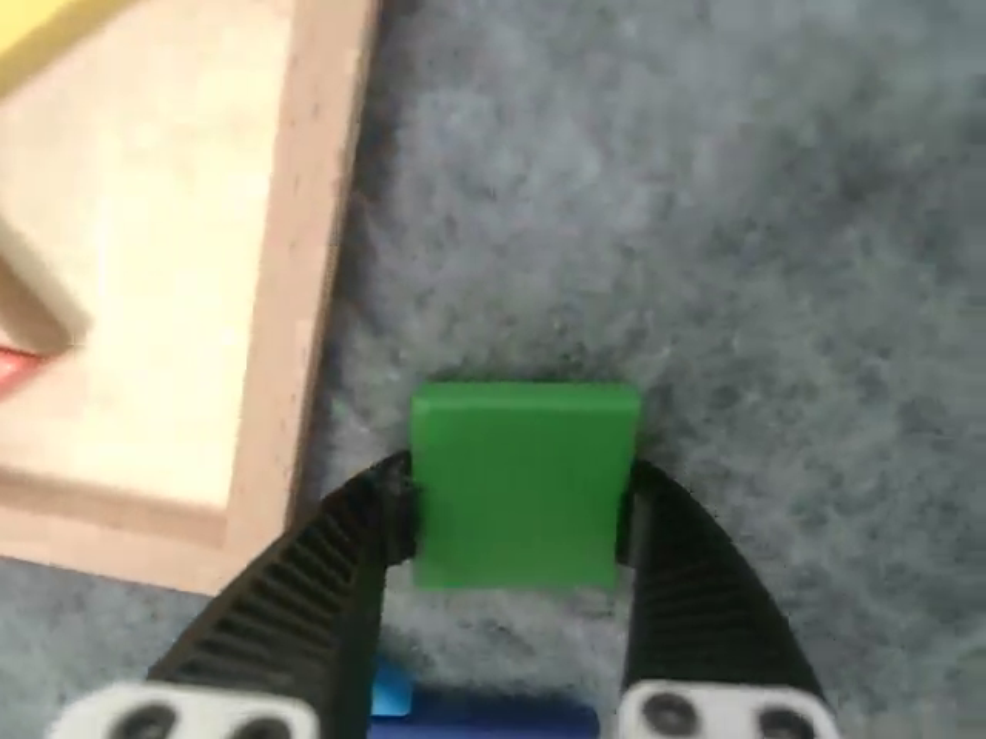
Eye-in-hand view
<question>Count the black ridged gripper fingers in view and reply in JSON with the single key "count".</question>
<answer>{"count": 2}</answer>
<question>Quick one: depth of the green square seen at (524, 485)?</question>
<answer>roughly 10.7 cm</answer>
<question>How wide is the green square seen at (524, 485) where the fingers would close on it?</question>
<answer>roughly 3.3 cm</answer>
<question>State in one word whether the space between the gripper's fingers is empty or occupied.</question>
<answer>Occupied</answer>
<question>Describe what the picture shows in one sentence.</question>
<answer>A gripper's two black fingers are on either side of a green square block on a mottled grey surface, with part of a wooden tray at the left and blue objects at the bottom.</answer>
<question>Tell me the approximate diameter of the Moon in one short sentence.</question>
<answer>The Moon is about 3,474 kilometres in diameter.</answer>
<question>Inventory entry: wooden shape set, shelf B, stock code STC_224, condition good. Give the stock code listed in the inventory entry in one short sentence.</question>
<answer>The stock code is STC_224.</answer>
